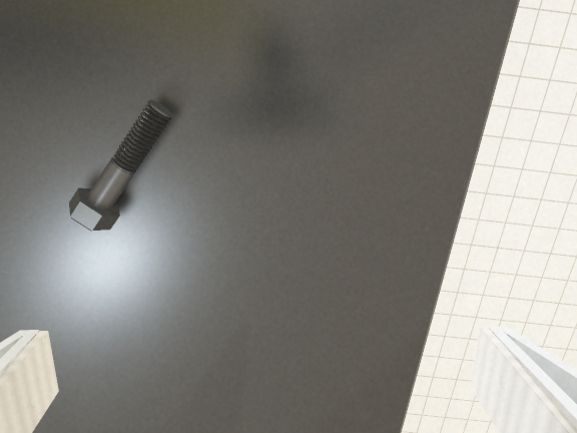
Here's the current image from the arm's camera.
Query: I need to line up with the bolt. How far sideways? (Unit: cm) Roughly is fine. Answer in JSON. Use signs: + is right.
Result: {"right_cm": -6}
Query: How far ahead along the tool axis is the bolt from the TCP? (Unit: cm) Roughly is fine. Answer in JSON.
Result: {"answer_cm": 11}
Query: Tell me the gap between the fingertips and the spot at pixel [396, 310]. (Unit: cm) Roughly is fine. Answer in JSON.
Result: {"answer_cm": 16}
Query: In this picture, how far from the camera is the spot at pixel [204, 236]? (Unit: cm) Roughly is fine. Answer in JSON.
Result: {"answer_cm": 21}
Query: In this picture, the spot at pixel [204, 236] is left of the gripper or right? Answer in JSON.
Result: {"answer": "left"}
